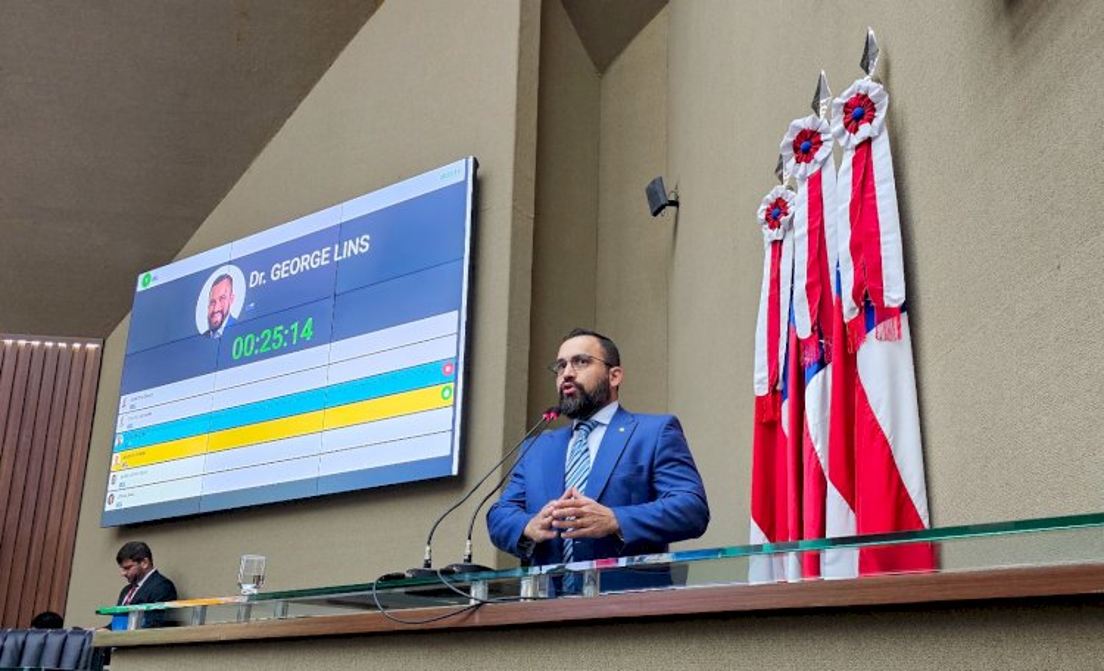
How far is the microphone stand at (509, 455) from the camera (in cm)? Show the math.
Edge pixels: (384, 581), (558, 408)
Actual size across the line of sight: about 39.9 cm
Size in the image = sqrt((558 - 384)^2 + (581 - 408)^2) = 245 px
Focal length: about 1200 px
Distance from the camera = focal length * actual size / size in the image = 1200 * 39.9 / 245 = 195.4 cm
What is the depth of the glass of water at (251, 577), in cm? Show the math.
Edge pixels: (250, 554), (250, 595)
Actual size across the line of sight: about 9.9 cm
Size in the image = 595 - 554 = 41 px
Distance from the camera = focal length * actual size / size in the image = 1200 * 9.9 / 41 = 289.8 cm
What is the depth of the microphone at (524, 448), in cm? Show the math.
Edge pixels: (554, 408), (463, 573)
Actual size across the line of sight: about 31.5 cm
Size in the image = sqrt((554 - 463)^2 + (573 - 408)^2) = 188 px
Distance from the camera = focal length * actual size / size in the image = 1200 * 31.5 / 188 = 201.1 cm
